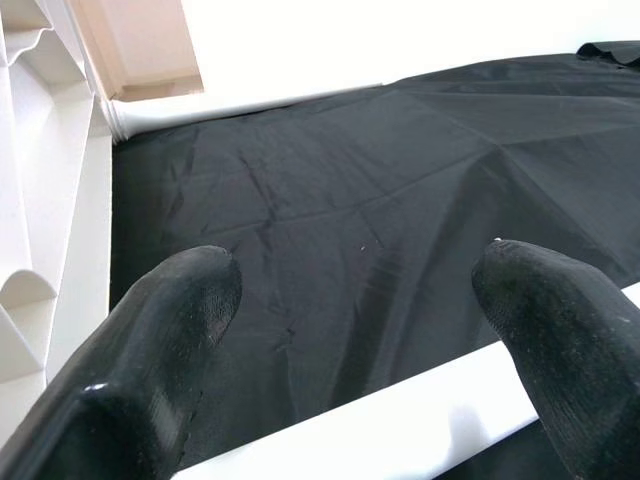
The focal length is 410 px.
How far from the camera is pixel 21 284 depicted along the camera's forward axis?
0.433ft

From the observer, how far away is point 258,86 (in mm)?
555

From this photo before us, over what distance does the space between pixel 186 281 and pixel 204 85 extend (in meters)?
0.529

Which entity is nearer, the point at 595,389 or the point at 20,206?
the point at 595,389

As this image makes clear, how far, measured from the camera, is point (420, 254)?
0.259 meters

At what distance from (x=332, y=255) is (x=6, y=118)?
179mm

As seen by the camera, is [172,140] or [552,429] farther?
[172,140]

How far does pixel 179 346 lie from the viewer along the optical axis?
0.067m

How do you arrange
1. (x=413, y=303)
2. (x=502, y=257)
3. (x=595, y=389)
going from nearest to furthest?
1. (x=595, y=389)
2. (x=502, y=257)
3. (x=413, y=303)

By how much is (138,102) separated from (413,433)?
0.447 metres

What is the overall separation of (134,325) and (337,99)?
503 millimetres

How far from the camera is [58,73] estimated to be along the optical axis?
0.308 m

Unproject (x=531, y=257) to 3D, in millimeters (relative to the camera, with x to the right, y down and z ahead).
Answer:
(41, 4, 82)

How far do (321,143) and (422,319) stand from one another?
0.255m

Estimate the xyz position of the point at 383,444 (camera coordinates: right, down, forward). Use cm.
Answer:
(1.9, 7.0, 13.9)

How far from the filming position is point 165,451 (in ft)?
0.208

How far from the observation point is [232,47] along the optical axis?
52.2 centimetres

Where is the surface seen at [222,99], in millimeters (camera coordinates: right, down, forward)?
(-125, -168, 485)

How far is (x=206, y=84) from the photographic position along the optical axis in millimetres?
538

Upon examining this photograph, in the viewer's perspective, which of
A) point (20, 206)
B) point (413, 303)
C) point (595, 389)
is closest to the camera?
point (595, 389)

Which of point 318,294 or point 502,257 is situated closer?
point 502,257

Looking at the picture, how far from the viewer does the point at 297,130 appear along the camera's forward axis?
455 mm
